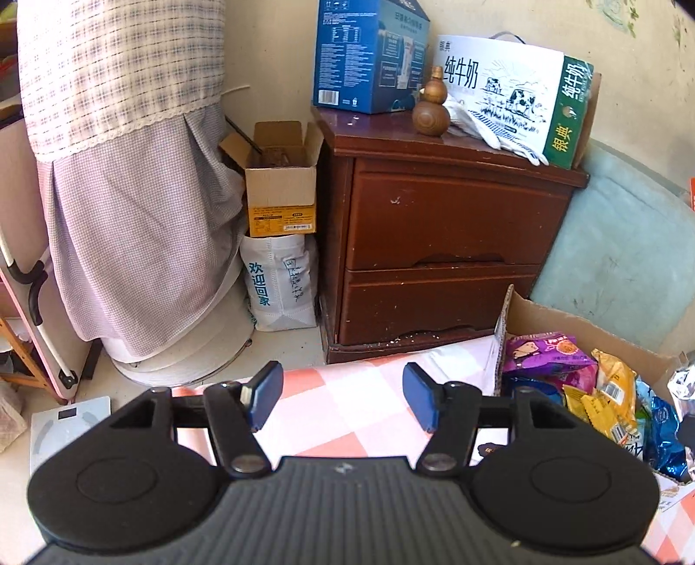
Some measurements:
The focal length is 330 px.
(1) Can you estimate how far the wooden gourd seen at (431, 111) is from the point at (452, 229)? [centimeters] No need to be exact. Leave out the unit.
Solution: 19
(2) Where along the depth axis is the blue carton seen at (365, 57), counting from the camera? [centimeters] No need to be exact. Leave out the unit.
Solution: 45
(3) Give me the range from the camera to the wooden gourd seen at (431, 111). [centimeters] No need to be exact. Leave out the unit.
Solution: 39
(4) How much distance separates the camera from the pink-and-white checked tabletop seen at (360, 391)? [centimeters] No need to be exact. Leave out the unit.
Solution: 30
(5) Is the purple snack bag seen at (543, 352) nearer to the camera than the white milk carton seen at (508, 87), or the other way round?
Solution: purple snack bag
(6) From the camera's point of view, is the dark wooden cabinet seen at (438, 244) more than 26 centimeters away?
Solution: yes
